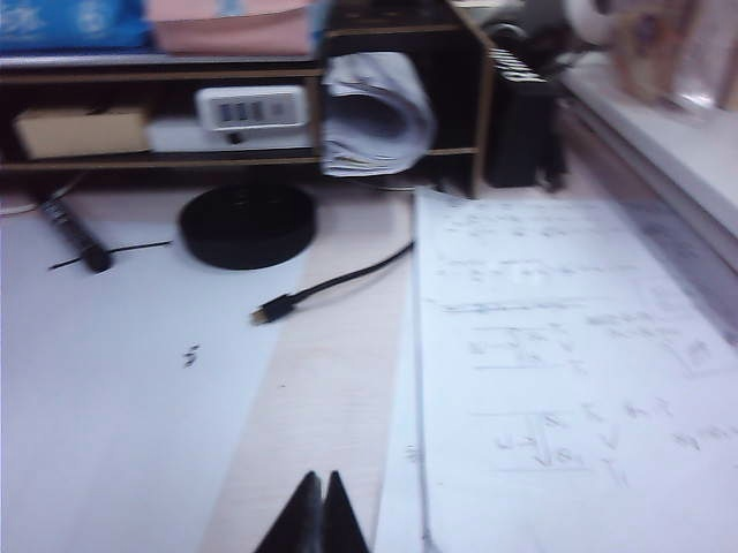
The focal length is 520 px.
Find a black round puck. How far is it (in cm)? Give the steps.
Position in the image: (249, 225)
Opposite edges: (182, 230), (314, 222)
Size in the image = sqrt((314 - 182)^2 + (230 - 222)^2) = 132 px
Actual size: about 9.3 cm
Distance = focal length * actual size / size in the image = 520 * 9.3 / 132 = 36.6 cm
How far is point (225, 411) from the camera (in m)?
0.26
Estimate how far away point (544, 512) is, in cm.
21.6
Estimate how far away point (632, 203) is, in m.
0.44
